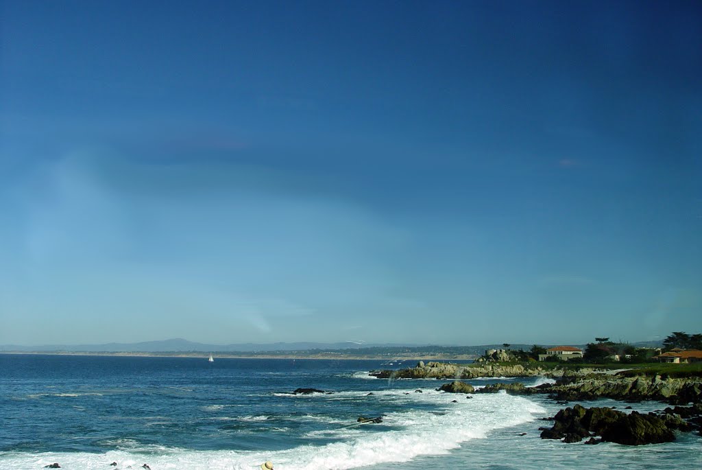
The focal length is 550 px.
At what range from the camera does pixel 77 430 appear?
3691cm

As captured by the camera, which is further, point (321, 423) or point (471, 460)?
point (321, 423)

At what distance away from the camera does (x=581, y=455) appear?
87.6ft

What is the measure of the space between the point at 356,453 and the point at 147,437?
1411cm

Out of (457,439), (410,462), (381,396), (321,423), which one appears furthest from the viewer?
(381,396)

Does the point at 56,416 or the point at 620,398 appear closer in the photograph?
the point at 56,416

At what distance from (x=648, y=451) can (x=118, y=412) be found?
40497 millimetres

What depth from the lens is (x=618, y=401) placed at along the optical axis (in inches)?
2088

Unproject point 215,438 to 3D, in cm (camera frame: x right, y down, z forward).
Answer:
(-822, 1232, 3341)

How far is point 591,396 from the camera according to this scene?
2179 inches

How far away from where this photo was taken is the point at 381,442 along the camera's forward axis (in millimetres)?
30266

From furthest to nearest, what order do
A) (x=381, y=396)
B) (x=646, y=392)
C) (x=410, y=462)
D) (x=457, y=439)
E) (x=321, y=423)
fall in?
(x=381, y=396)
(x=646, y=392)
(x=321, y=423)
(x=457, y=439)
(x=410, y=462)

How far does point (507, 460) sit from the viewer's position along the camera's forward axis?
2630cm

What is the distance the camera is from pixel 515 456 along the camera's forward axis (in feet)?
88.9

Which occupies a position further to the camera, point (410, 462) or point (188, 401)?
point (188, 401)

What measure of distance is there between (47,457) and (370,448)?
53.4 ft

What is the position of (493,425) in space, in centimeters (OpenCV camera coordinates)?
(1009, 1341, 3884)

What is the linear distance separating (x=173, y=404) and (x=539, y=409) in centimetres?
3493

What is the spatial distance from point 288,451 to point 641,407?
1270 inches

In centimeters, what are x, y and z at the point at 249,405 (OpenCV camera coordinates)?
(-1022, 1707, 5525)

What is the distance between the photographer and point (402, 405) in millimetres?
53625

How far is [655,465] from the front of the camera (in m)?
24.3

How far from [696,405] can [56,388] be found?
76.8 metres
